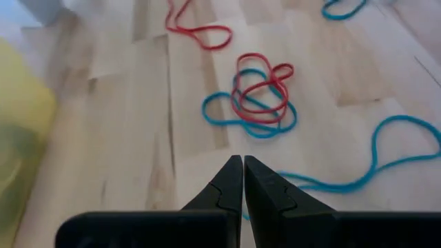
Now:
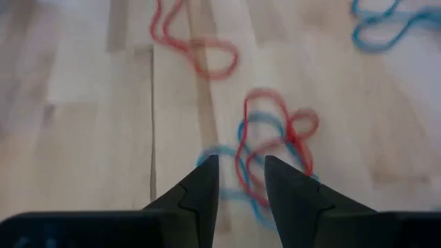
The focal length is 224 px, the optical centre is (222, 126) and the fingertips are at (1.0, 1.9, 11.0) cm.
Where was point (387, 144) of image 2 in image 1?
[349, 80]
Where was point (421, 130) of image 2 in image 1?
[376, 69]
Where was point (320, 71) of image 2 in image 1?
[296, 38]
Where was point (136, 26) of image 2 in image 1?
[154, 23]
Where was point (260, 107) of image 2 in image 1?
[249, 65]
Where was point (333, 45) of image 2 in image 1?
[307, 19]
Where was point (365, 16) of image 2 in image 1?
out of view
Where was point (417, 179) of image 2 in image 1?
[371, 100]
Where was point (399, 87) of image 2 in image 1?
[359, 42]
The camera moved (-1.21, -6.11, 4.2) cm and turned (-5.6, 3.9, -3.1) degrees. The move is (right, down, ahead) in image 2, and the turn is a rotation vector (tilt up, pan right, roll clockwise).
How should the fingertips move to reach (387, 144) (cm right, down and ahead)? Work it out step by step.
Match in image 1: (349, 80)
Lens distortion: small
Without the rotation = (349, 80) rotated by (5.6, -3.9, 3.1) degrees = (335, 65)
Parallax in y = 65 - 144 = -79 px
Pixels from centre = 65 - 126 = -61 px
Depth = (focal length × move down - pixels from centre × move ahead) / parallax = (224 × (-6.11) - (-61) × 4.2) / (-79) = (-1368.64 - (-256.2)) / (-79) = -1112.44 / (-79) = 14.1 cm
Right of the camera = (x - centre x) × depth / focal length = (387 - 222) × 14.1 / 224 = 10.4 cm
Down from the camera = (y - centre y) × depth / focal length = (144 - 126) × 14.1 / 224 = 1.1 cm
Offset = (right, down, depth) - fingertips = (10.4, 1.1, 14.1) - (1.0, 1.9, 11.0) = (9.4, -0.8, 3.1) cm
Is that point where the fingertips would close? no
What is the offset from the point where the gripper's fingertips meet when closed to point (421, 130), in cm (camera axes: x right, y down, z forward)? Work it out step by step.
Match in image 1: (376, 69)
Lens distortion: small
Without the rotation = (376, 69) rotated by (5.6, -3.9, 3.1) degrees = (362, 56)
Parallax in y = 56 - 130 = -74 px
Pixels from centre = 56 - 126 = -70 px
Depth = (focal length × move down - pixels from centre × move ahead) / parallax = (224 × (-6.11) - (-70) × 4.2) / (-74) = (-1368.64 - (-294)) / (-74) = -1074.64 / (-74) = 14.5 cm
Right of the camera ≈ 13.1 cm
Down from the camera ≈ 0.3 cm
Offset = (right, down, depth) - fingertips = (13.1, 0.3, 14.5) - (1.0, 1.9, 11.0) = (12.1, -1.6, 3.5) cm
Is that point where the fingertips would close? no
